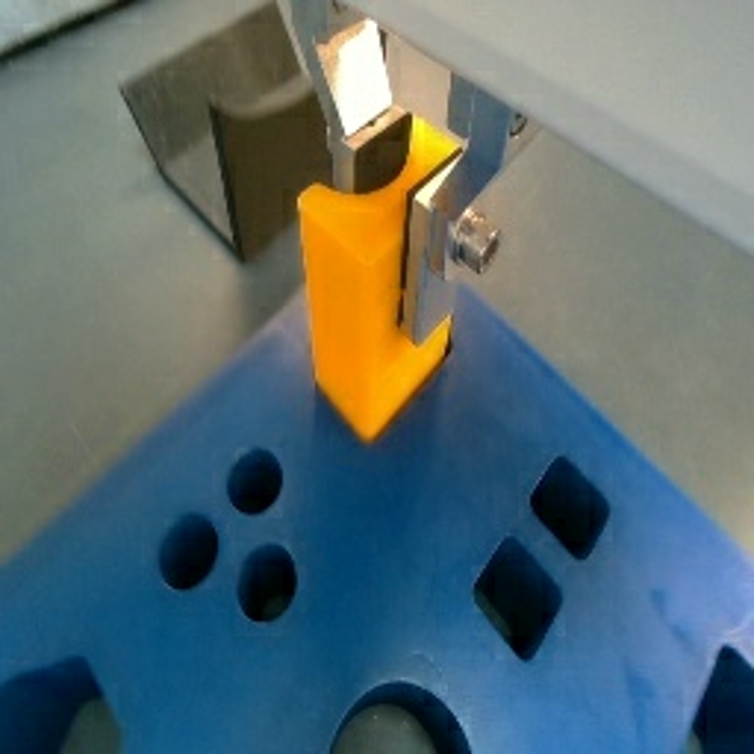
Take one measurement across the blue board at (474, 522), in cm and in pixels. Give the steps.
Physical span ≈ 22.0 cm
Edges: (57, 522), (711, 522)
Apparent span = 711 − 57 = 654 px
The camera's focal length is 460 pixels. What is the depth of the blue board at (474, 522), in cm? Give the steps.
Distance = focal length × physical span ÷ apparent span = 460 × 22.0 ÷ 654 = 15.5 cm
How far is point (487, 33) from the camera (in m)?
0.075
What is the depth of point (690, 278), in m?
0.283
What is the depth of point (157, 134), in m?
0.273
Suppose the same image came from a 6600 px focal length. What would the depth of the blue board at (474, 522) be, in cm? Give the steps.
Distance = focal length × physical span ÷ apparent span = 6600 × 22.0 ÷ 654 = 222.0 cm
